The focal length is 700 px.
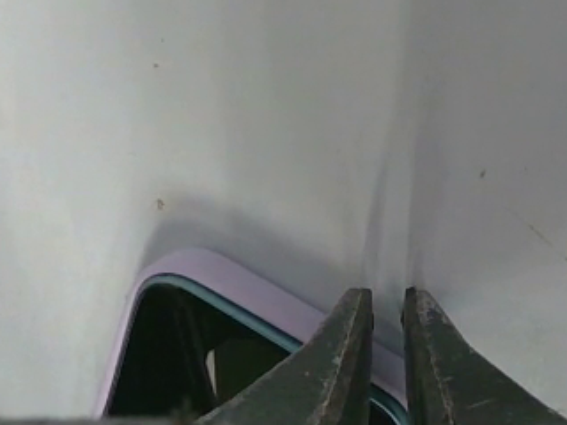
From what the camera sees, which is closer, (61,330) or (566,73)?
(566,73)

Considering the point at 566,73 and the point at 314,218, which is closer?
the point at 566,73

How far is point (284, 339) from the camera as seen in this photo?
0.159 meters

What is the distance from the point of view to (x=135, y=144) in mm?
172

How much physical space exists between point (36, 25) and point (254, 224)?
2.79 inches

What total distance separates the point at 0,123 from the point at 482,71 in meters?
0.126

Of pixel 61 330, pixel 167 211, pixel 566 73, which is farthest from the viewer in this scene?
pixel 61 330

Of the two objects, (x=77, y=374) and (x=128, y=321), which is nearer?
(x=128, y=321)

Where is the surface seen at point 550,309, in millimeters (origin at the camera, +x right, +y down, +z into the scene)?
(55, 20, 138)

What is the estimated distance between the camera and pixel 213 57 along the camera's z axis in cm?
15.5

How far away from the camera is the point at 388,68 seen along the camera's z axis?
0.444ft

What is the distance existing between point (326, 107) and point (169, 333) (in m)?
0.071

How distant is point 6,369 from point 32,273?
4.0 cm

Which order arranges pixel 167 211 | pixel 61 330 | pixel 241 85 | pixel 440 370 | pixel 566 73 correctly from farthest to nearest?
1. pixel 61 330
2. pixel 167 211
3. pixel 241 85
4. pixel 566 73
5. pixel 440 370

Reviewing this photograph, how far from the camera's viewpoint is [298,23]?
14.2cm

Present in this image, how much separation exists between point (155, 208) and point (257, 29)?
0.174ft

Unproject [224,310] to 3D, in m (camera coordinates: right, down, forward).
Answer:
(-0.013, 0.022, 0.164)

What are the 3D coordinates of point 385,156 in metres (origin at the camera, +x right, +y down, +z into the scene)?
(0.021, -0.012, 0.142)

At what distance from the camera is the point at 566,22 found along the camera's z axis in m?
0.118

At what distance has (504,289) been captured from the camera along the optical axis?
0.141 metres

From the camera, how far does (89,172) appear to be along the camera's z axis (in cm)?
18.2

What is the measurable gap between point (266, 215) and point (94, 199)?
0.161 ft

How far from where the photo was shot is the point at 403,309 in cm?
15.2
